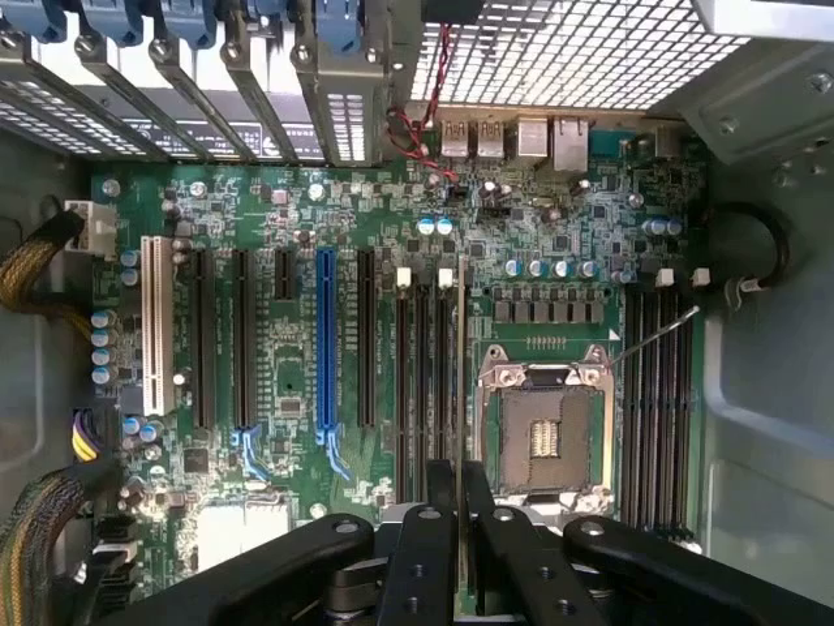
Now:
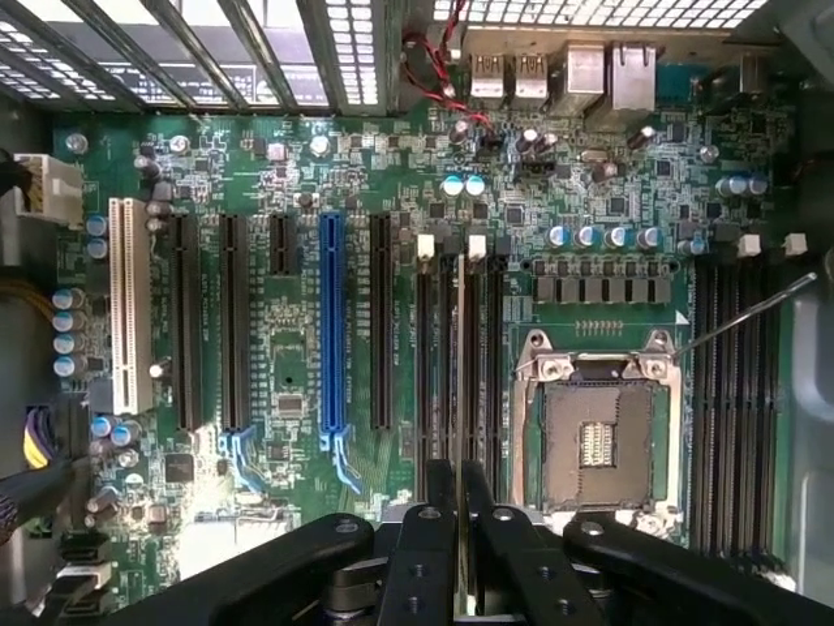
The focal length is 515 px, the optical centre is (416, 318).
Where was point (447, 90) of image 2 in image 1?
[422, 148]
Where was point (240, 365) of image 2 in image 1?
[249, 374]
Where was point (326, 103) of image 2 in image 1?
[321, 157]
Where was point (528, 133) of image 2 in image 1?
[488, 185]
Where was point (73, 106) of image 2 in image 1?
[109, 157]
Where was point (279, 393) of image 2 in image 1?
[281, 397]
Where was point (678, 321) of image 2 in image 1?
[611, 337]
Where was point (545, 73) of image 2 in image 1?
[501, 136]
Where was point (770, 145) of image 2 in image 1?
[685, 193]
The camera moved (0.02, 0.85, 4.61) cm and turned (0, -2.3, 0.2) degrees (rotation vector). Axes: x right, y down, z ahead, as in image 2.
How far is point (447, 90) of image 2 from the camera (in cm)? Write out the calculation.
Same point in image 1: (422, 148)
Lens distortion: small
Corrected for the turn = (422, 148) rotated by (0, 2.3, -0.2) degrees = (442, 148)
Shift in y = 148 - 90 = 58 px
Pixels from centre = 148 - 318 = -170 px
Depth = (focal length · move down - pixels from centre · move ahead) / shift = (515 · 0.85 - (-170) · 4.61) / 58 = (437.75 - (-783.7)) / 58 = 1221.45 / 58 = 21.1 cm
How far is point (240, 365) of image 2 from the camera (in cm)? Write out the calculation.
Same point in image 1: (249, 374)
Lens distortion: small
Corrected for the turn = (249, 374) rotated by (0, 2.3, -0.2) degrees = (272, 374)
Shift in x = 272 - 240 = 32 px
Pixels from centre = 272 - 416 = -144 px
Depth = (focal length · move right - pixels from centre · move ahead) / shift = (515 · 0.02 - (-144) · 4.61) / 32 = (10.3 - (-663.84)) / 32 = 674.14 / 32 = 21.1 cm
